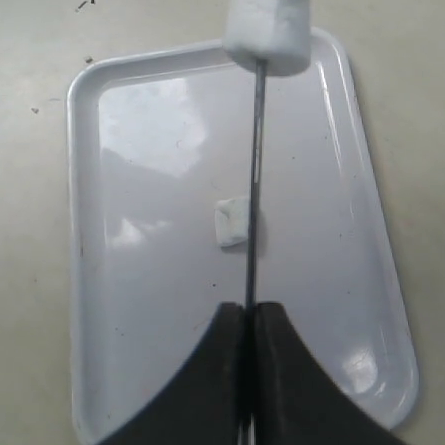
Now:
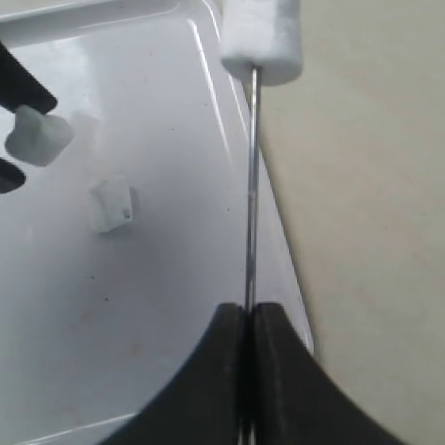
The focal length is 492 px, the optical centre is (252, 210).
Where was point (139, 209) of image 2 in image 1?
[259, 228]
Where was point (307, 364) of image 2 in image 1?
on the gripper
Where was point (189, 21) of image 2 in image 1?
[317, 63]
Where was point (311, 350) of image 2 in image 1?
[415, 379]
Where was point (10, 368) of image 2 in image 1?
[138, 358]
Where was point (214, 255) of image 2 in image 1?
[325, 277]
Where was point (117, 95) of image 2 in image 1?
[247, 125]
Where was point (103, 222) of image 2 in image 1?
[227, 237]
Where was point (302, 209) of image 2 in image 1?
[412, 242]
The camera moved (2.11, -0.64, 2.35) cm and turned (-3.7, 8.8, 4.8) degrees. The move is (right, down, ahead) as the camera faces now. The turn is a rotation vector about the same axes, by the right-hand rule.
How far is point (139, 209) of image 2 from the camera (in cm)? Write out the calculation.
In image 1: (259, 228)
Lens distortion: small
With the camera's turn undone = (259, 228) rotated by (3.7, -8.8, -4.8) degrees = (183, 199)
Shift in x = 183 - 139 = 44 px
Pixels from centre = 183 - 252 = -69 px
Depth = (focal length × move right - pixels from centre × move ahead) / shift = (492 × 2.11 - (-69) × 2.35) / 44 = (1038.12 - (-162.15)) / 44 = 1200.27 / 44 = 27.3 cm
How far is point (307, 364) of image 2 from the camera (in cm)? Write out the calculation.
In image 1: it moves with the camera, so can't triangulate
Estimated depth ≈ 8.9 cm
